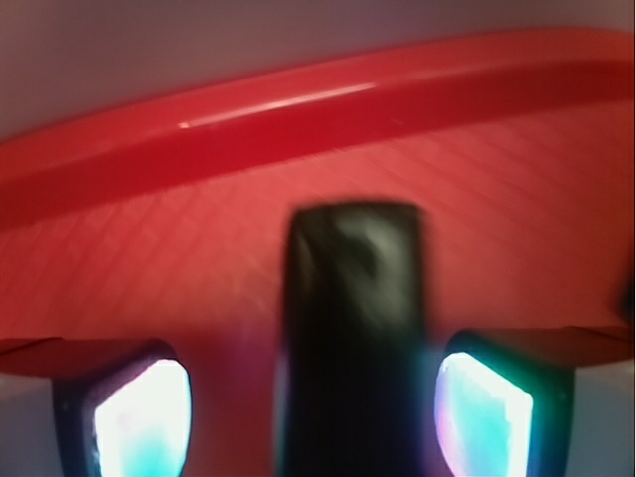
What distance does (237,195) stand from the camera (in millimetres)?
96

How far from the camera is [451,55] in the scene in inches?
3.54

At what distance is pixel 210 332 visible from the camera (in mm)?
91

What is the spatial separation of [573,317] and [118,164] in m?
0.14

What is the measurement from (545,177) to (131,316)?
5.14 inches

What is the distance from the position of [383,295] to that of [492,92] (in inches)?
2.72

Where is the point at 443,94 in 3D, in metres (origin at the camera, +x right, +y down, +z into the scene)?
(0.041, -0.043, 0.093)

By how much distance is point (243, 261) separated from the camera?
0.09 metres

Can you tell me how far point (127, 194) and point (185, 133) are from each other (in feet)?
0.08

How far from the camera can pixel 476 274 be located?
0.09 m

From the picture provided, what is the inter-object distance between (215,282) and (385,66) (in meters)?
0.08

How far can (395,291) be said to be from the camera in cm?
8.7

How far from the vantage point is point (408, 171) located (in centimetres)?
9.7

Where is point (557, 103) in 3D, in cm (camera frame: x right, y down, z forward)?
(8.3, -4.5, 9.8)

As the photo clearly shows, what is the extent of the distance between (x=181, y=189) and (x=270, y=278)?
1.48 inches

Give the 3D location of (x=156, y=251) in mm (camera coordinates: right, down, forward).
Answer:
(-42, 2, 93)

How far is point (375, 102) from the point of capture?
0.09m

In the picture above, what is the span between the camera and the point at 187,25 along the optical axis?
0.10 meters
